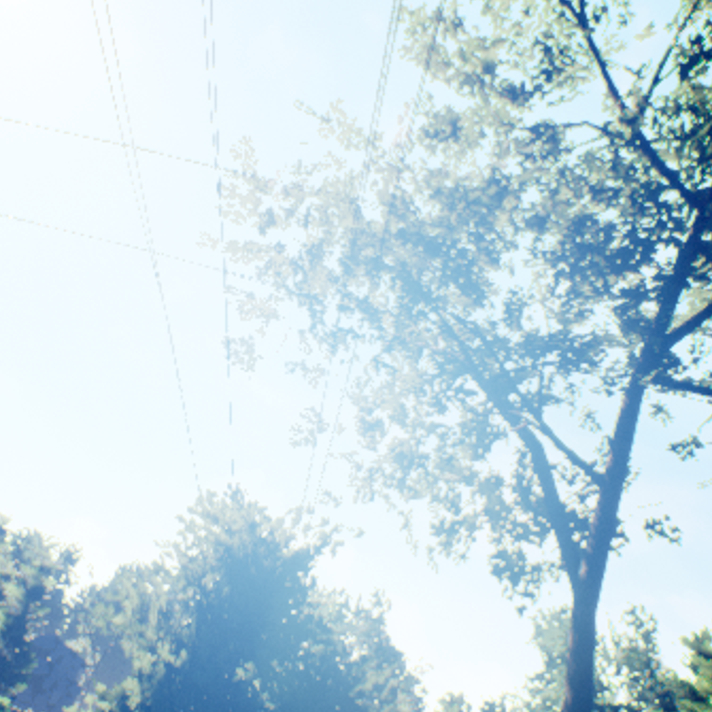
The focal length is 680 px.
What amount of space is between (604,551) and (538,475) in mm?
2469

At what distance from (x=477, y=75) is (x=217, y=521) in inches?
532

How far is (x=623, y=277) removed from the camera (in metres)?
17.8

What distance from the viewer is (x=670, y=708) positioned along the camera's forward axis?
71656 millimetres

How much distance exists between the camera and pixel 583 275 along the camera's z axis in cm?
1722

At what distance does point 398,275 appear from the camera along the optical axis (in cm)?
1948

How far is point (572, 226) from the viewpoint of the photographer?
17.3 metres

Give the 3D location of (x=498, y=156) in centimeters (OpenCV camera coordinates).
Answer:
(327, -487, 1729)

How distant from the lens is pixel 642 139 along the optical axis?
15.2 metres

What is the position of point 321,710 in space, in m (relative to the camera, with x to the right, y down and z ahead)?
(-0.46, 4.08, 7.91)

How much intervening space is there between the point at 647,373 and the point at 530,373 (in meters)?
6.05

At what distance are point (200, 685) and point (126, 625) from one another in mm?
1254

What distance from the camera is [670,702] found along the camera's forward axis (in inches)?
2829

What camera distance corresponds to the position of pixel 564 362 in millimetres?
19066

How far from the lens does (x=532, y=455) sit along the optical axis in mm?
17809

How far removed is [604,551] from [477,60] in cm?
1146

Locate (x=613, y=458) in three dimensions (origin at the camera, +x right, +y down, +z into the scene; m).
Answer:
(5.37, 2.20, 15.95)
